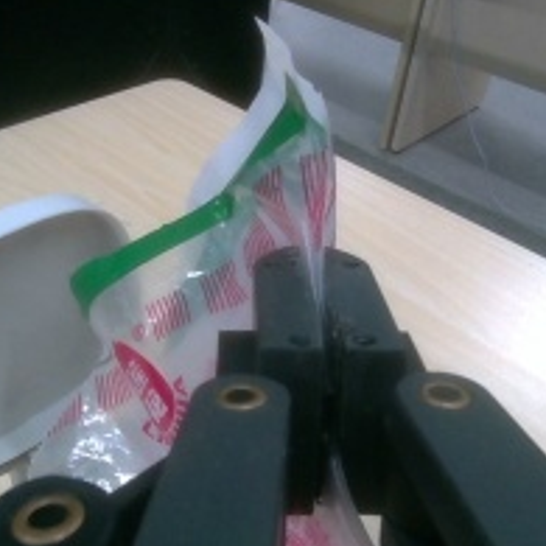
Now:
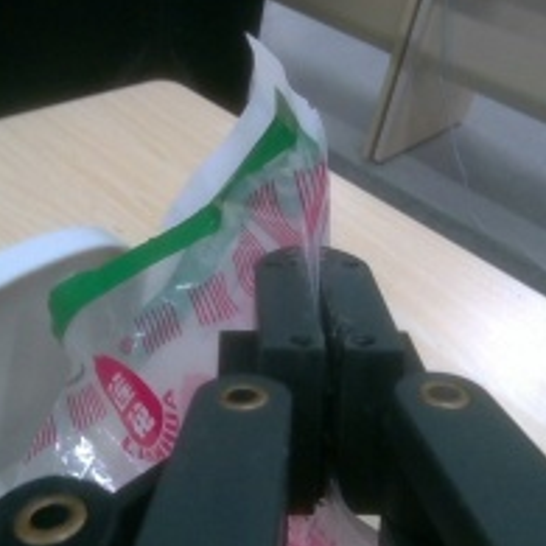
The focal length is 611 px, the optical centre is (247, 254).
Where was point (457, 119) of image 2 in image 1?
[474, 103]
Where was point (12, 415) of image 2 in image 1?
[8, 381]
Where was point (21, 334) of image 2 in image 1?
[8, 299]
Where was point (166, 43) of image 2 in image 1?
[175, 46]
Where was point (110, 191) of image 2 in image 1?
[118, 187]
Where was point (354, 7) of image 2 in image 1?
out of view
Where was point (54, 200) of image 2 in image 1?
hidden
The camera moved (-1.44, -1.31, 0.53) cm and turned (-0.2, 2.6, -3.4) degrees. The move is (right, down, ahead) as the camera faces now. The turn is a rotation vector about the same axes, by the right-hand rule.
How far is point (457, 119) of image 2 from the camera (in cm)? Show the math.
In image 1: (474, 103)
Lens distortion: small
Corrected for the turn = (474, 103) rotated by (0.2, -2.6, 3.4) degrees = (452, 116)
Parallax in x = 452 - 457 = -5 px, too small to triangulate
Depth by eye: about 221.3 cm
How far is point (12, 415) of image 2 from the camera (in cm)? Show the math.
In image 1: (8, 381)
Lens distortion: small
Corrected for the turn = (8, 381) rotated by (0.2, -2.6, 3.4) degrees = (-32, 366)
Parallax in y = 366 - 415 = -49 px
Pixels from centre = 366 - 254 = 112 px
Depth = (focal length * move down - pixels from centre * move ahead) / parallax = (611 * (-1.31) - 112 * 0.53) / (-49) = (-800.41 - 59.36) / (-49) = -859.77 / (-49) = 17.5 cm
